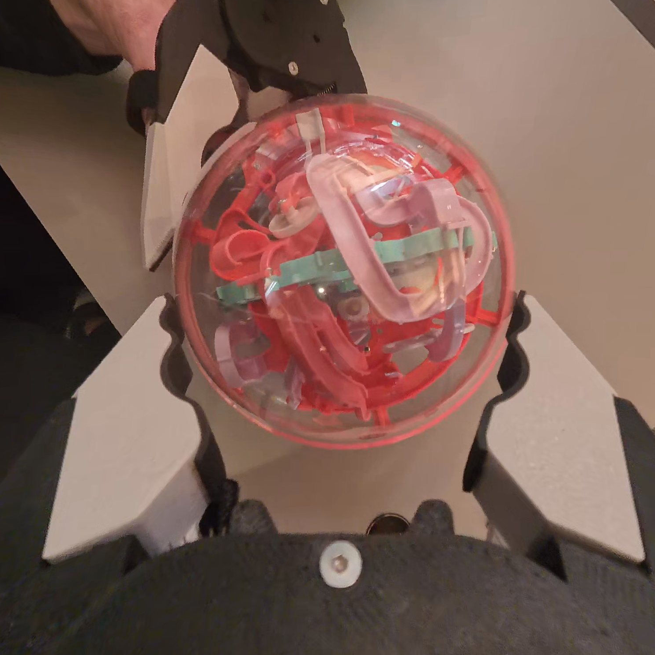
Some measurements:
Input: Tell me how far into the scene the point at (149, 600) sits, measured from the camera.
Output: 4.8 centimeters.
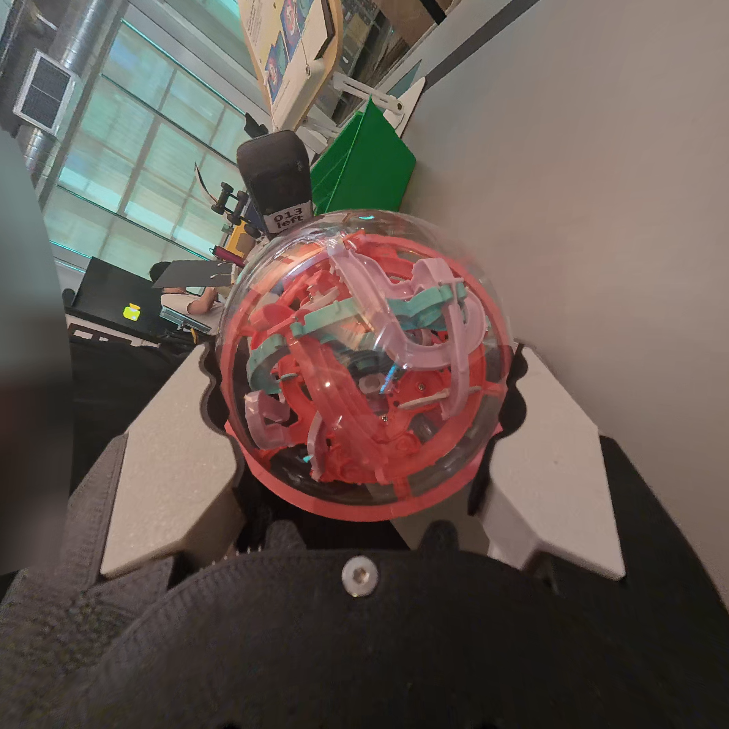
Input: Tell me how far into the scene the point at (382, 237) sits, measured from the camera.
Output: 13.4 centimeters.
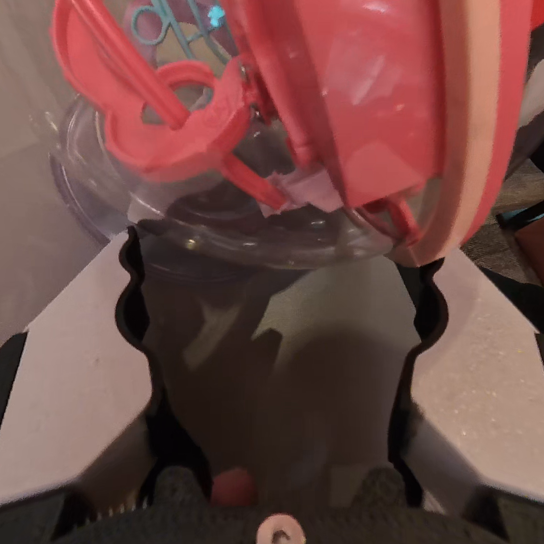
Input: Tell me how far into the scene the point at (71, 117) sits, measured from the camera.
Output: 14.7 centimeters.
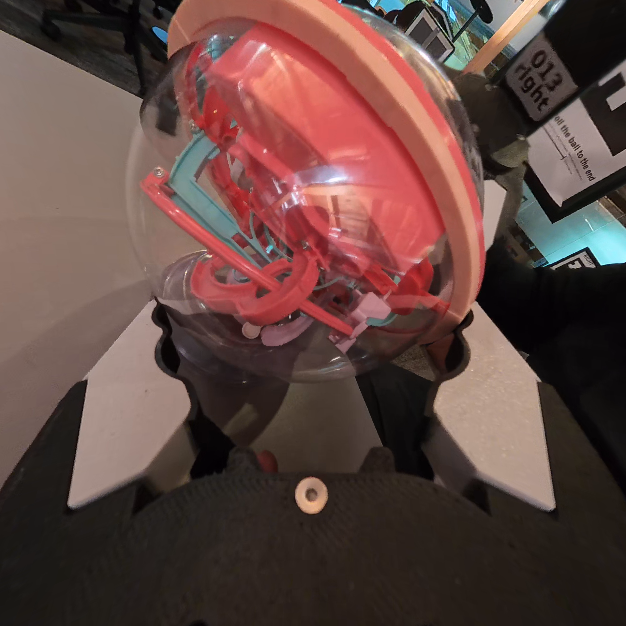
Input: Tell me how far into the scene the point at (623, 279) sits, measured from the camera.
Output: 28.9 centimeters.
